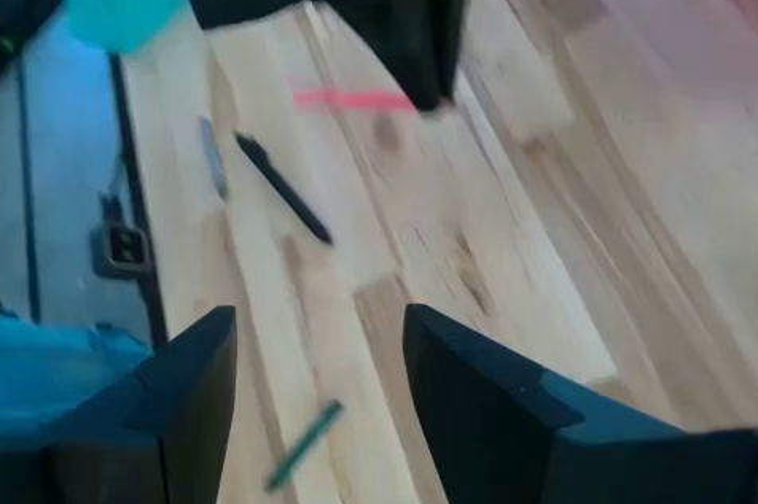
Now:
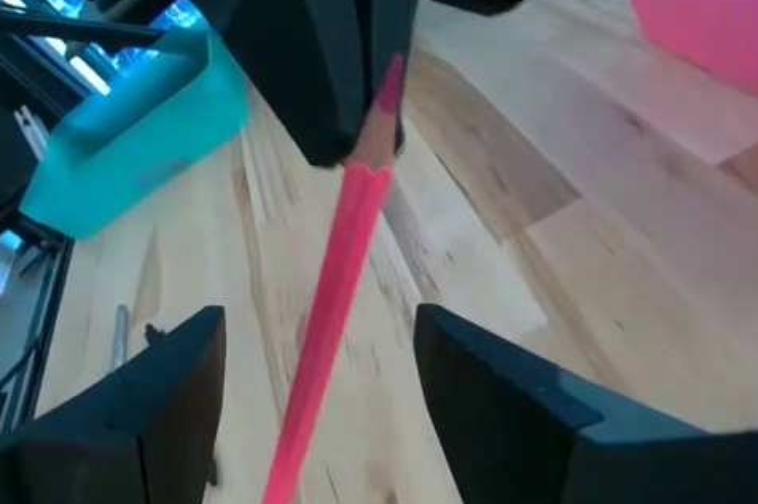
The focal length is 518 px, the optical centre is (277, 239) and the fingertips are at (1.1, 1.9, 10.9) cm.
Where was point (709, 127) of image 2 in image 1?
out of view
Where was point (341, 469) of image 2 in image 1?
[424, 227]
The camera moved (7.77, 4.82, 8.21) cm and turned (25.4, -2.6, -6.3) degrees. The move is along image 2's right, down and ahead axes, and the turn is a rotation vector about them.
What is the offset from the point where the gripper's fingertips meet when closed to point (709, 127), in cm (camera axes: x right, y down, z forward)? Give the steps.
Match in image 1: out of view, so can't triangulate
Estimated depth ≈ 22.3 cm
Right of the camera ≈ 18.9 cm
Down from the camera ≈ -4.9 cm
From the fingertips = (right, down, depth) − fingertips = (18.9, -4.9, 22.3) − (1.1, 1.9, 10.9) = (17.8, -6.8, 11.4) cm
Between the fingers? no
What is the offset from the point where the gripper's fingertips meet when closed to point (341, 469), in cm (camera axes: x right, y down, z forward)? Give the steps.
Match in image 1: (424, 227)
Lens distortion: small
Without the rotation = (424, 227) rotated by (-25.4, 2.6, 6.3) degrees = (454, 492)
Shift in x = 454 − 341 = 113 px
Pixels from centre = 454 − 277 = 177 px
Depth = (focal length × move right − pixels from centre × move ahead) ÷ shift = (518 × 7.77 − 177 × 8.21) ÷ 113 = (4024.86 − 1453.17) ÷ 113 = 2571.69 ÷ 113 = 22.8 cm
Right of the camera = (x − centre x) × depth ÷ focal length = (341 − 277) × 22.8 ÷ 518 = 2.8 cm
Down from the camera = (y − centre y) × depth ÷ focal length = (469 − 239) × 22.8 ÷ 518 = 10.1 cm
From the fingertips = (right, down, depth) − fingertips = (2.8, 10.1, 22.8) − (1.1, 1.9, 10.9) = (1.7, 8.2, 11.9) cm
Between the fingers? no
